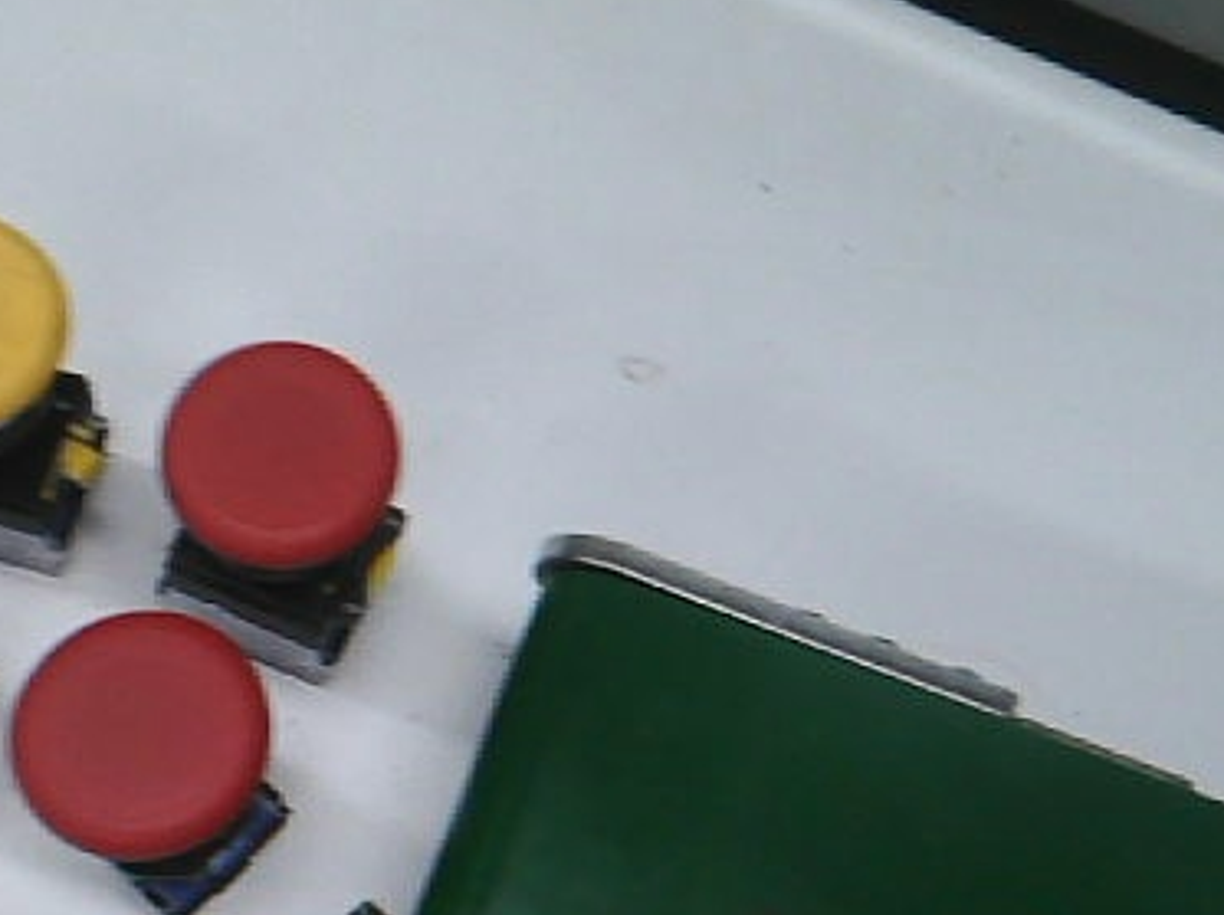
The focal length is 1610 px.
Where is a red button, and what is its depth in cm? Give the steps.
Location: (280, 450)
Edge pixels: (165, 455), (398, 455)
Size in the image = 398 - 165 = 233 px
Real size ≈ 3.6 cm
Distance = focal length × real size / size in the image = 1610 × 3.6 / 233 = 24.9 cm
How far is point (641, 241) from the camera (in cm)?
35.7
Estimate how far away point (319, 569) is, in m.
0.281
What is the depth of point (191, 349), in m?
0.336
